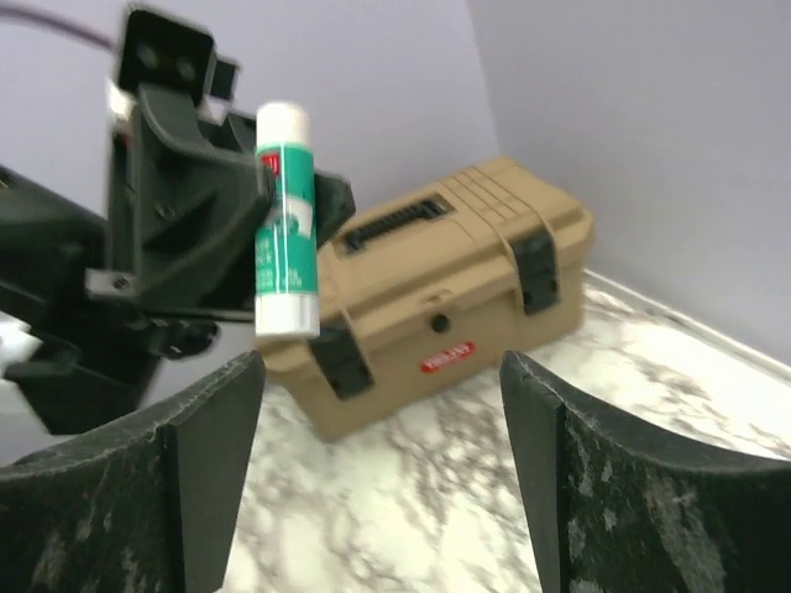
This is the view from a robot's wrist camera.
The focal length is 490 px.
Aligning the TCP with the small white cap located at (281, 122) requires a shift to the left.
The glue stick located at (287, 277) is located 3.9 cm from the end effector's fingertips.
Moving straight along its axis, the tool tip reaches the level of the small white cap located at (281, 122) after 6.1 cm.
